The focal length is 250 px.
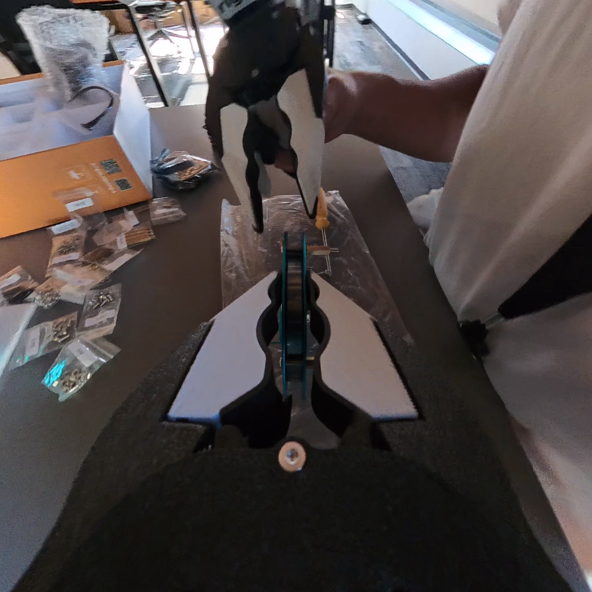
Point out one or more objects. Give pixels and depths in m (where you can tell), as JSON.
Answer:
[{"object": "clear plastic bag", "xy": [249, 256]}, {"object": "brass standoff", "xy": [320, 251], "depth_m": 0.292}, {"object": "white foam box", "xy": [131, 121]}, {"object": "blue round disc assembly", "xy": [293, 307], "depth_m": 0.128}]

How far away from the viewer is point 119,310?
265 mm

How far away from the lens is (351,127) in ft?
0.95

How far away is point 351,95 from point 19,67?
2.52 meters

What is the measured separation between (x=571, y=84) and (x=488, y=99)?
0.06m

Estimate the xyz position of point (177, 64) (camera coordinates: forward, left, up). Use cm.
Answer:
(297.3, 142.3, 276.6)

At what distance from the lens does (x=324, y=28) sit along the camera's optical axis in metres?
1.66

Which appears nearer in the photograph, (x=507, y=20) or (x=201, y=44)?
(x=507, y=20)

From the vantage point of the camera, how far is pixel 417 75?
256.3 centimetres

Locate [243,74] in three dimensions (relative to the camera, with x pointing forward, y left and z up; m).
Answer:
(0.186, 0.039, 0.166)

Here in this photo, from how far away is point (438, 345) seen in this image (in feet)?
0.75

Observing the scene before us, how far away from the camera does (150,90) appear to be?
2590 millimetres

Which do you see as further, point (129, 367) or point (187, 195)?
point (187, 195)

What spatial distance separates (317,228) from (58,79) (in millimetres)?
492

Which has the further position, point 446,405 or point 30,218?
point 30,218

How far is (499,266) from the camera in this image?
0.19m

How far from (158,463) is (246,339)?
41mm

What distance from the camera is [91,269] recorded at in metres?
0.29
